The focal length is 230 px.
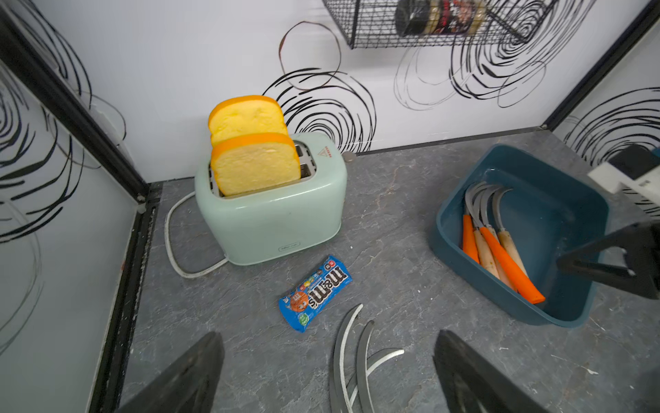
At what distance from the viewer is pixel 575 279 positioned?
0.401m

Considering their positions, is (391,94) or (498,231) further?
(391,94)

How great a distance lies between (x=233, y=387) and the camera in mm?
328

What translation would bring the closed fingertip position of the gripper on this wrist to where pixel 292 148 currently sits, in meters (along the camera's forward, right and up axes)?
(0.186, -0.044, 0.118)

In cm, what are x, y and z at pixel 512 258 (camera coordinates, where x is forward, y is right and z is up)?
(42.6, 34.2, -8.8)

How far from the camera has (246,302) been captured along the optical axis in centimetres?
39.2

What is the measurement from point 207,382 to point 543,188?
0.723 m

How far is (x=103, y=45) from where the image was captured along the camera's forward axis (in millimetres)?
367

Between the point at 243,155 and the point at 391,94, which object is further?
the point at 391,94

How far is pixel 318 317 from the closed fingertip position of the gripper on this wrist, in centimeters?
31.4

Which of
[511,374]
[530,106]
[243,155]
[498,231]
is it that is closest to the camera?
[243,155]

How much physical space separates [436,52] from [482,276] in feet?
1.448

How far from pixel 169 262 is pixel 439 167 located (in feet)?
2.080

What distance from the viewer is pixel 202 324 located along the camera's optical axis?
369 mm

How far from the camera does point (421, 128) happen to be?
641 mm

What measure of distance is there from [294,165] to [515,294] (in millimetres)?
376

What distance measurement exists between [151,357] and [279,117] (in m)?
0.378

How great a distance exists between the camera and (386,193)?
540mm

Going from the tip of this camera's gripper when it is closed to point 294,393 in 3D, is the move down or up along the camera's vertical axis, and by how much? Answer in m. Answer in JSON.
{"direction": "down", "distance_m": 0.196}

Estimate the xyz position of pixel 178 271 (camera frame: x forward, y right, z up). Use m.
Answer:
(0.405, -0.261, -0.104)

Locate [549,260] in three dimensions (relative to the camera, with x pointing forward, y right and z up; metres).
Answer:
(0.462, 0.444, -0.097)

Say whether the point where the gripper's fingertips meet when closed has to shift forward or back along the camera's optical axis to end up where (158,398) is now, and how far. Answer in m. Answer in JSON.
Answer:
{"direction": "back", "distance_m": 0.033}

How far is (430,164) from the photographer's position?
60.3cm

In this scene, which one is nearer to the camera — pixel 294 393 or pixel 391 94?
pixel 294 393

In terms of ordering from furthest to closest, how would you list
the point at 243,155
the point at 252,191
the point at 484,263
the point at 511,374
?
1. the point at 484,263
2. the point at 511,374
3. the point at 252,191
4. the point at 243,155

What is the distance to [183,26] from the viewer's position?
14.58 inches

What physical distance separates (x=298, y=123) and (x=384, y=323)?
0.433 m
